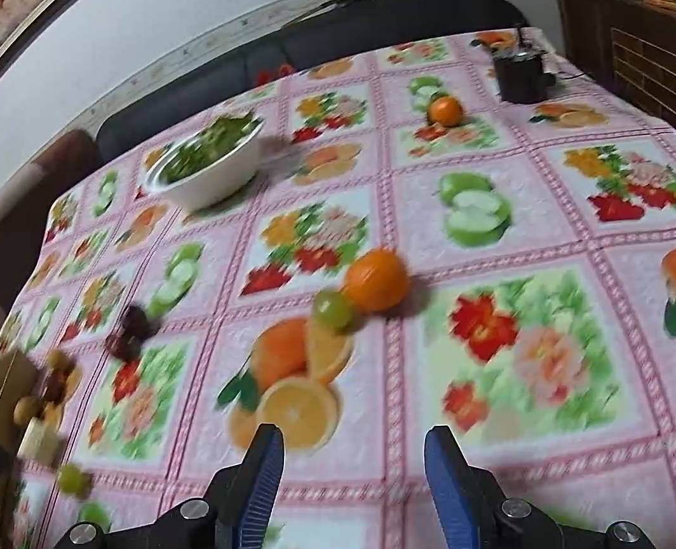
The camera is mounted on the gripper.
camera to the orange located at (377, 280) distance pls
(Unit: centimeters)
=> roughly 20.0 cm
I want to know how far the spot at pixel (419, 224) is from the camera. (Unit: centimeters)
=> roughly 26.3 cm
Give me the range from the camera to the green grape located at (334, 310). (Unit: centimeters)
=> roughly 21.2 cm
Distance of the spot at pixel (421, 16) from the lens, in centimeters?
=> roughly 118.9 cm
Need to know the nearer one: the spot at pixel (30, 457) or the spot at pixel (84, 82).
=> the spot at pixel (30, 457)
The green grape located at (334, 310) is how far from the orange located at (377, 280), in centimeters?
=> roughly 3.0 cm
